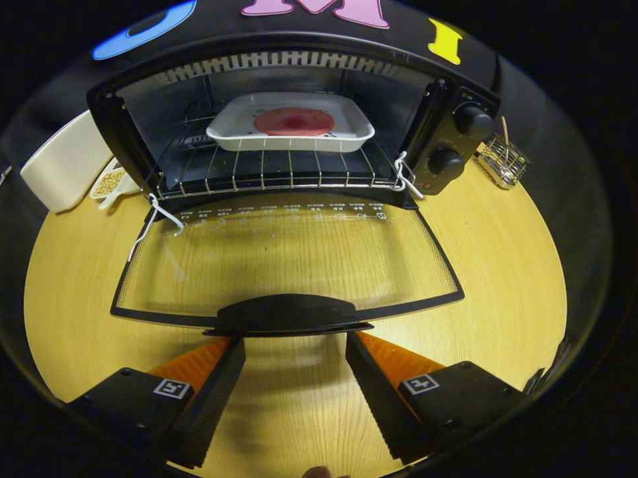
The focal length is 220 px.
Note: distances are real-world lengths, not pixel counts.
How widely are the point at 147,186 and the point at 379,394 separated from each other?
9.86 inches

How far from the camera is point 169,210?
18.6cm

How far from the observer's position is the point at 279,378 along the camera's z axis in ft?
0.477

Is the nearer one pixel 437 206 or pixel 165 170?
pixel 165 170

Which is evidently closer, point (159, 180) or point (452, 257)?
point (159, 180)

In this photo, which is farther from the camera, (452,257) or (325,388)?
(452,257)

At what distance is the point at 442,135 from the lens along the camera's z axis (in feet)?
0.486

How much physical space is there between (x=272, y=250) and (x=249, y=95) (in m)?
0.230

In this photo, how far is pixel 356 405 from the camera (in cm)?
13.5

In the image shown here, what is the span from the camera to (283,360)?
15.4 centimetres

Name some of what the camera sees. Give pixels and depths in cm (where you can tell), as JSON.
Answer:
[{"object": "tabletop", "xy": [84, 318]}, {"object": "toaster oven", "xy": [290, 126], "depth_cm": 18.4}]

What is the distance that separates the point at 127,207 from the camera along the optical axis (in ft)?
0.645

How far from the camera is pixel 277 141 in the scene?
6.50 inches

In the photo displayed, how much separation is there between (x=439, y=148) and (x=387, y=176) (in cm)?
6.4

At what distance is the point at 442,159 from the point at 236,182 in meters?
0.189

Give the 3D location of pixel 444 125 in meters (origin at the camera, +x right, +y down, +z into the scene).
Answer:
(0.109, -0.110, 0.136)

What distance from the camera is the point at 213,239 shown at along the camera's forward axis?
19.7 cm

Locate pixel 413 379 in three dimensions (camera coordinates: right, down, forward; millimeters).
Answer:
(43, 68, 69)
